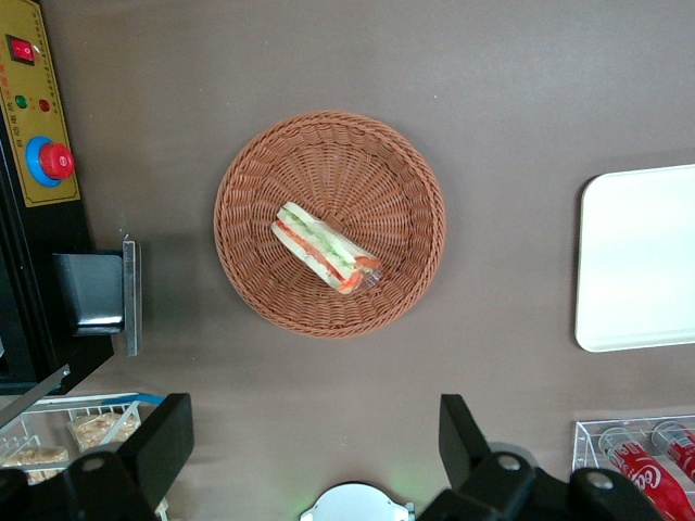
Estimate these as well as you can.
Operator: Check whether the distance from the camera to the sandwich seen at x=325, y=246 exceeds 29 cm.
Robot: yes
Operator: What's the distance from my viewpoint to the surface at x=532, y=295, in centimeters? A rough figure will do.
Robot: 61 cm
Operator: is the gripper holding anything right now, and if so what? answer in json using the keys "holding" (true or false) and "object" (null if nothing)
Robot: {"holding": false, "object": null}
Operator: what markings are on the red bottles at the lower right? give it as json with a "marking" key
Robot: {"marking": "white lettering"}
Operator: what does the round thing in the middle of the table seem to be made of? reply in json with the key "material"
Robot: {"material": "woven wicker"}
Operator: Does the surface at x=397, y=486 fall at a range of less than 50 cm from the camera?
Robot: no
